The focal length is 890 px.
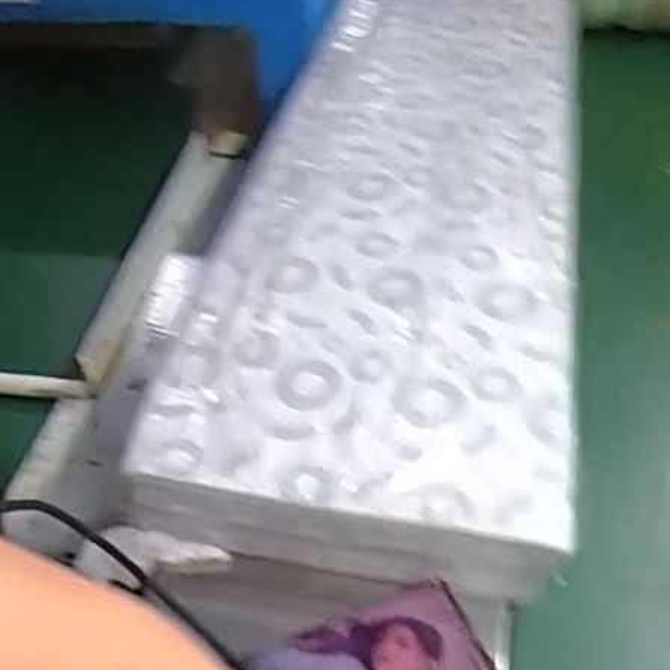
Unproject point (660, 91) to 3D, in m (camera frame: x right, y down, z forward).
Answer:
(0.510, -0.381, 1.423)

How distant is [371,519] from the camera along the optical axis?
0.56m

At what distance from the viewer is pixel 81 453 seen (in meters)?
0.79

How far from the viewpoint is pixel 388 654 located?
54.3 centimetres

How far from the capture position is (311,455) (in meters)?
0.59

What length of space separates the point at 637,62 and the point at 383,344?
92.9 centimetres

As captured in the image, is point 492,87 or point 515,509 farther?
point 492,87

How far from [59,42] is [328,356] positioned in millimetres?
892

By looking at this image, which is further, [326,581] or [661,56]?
[661,56]

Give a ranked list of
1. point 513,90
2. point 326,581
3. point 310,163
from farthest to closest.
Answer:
point 513,90 > point 310,163 > point 326,581

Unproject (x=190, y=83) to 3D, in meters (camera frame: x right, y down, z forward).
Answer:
(-0.196, -0.341, 1.203)

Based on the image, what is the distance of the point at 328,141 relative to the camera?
35.28 inches

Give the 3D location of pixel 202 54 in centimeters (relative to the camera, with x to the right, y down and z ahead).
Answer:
(-17.2, -36.4, 115.5)

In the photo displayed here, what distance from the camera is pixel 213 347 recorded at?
0.67 meters

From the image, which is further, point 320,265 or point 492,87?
point 492,87

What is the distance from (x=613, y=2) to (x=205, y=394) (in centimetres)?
97.1

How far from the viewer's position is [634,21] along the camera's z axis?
52.09 inches

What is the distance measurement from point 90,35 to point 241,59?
30.8 centimetres

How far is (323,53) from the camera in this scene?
1.01 meters

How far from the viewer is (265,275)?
719 millimetres

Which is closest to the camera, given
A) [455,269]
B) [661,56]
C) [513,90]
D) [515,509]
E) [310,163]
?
[515,509]

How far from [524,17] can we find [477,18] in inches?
2.22

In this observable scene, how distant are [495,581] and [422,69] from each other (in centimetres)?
65.8
